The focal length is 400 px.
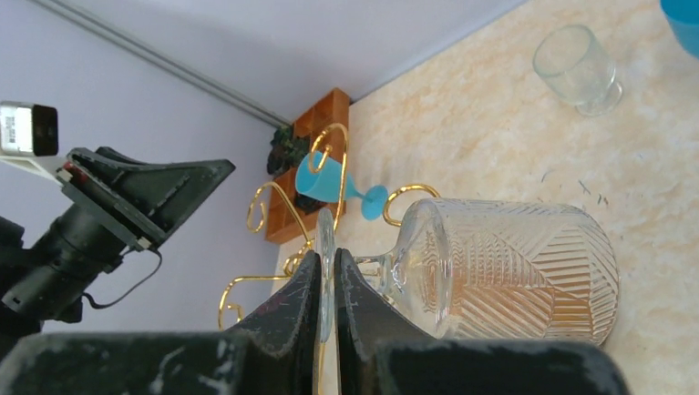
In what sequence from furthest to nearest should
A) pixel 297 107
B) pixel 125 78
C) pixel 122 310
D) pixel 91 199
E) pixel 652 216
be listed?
pixel 297 107 > pixel 125 78 > pixel 122 310 > pixel 652 216 > pixel 91 199

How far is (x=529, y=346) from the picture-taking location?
0.111 feet

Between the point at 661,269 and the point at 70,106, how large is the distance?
1041mm

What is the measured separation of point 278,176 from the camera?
1064mm

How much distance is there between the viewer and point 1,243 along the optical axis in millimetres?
293

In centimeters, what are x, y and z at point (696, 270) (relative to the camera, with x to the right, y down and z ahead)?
(34.2, 7.2, 39.1)

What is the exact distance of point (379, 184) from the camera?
2.665 feet

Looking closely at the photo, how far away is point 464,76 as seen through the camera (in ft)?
2.414

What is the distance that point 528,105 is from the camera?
609 mm

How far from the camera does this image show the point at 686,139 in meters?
0.437

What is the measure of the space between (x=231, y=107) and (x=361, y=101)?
0.367 meters

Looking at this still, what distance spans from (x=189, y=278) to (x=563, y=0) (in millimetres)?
911

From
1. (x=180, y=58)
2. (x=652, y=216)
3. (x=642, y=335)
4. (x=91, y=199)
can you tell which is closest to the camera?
(x=91, y=199)

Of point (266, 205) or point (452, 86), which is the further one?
point (266, 205)

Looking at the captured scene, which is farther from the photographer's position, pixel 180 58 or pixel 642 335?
pixel 180 58

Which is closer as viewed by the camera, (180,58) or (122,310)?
(122,310)

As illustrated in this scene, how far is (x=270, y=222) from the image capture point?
1.028m

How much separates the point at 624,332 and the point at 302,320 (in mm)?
464

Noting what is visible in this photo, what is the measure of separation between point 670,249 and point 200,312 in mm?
863

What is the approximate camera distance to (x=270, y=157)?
1103 mm

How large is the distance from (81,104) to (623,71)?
3.246ft

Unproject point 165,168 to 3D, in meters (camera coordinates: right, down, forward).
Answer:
(-0.155, -0.024, 0.327)

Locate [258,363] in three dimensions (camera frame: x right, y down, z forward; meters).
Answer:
(-0.009, 0.016, 0.038)
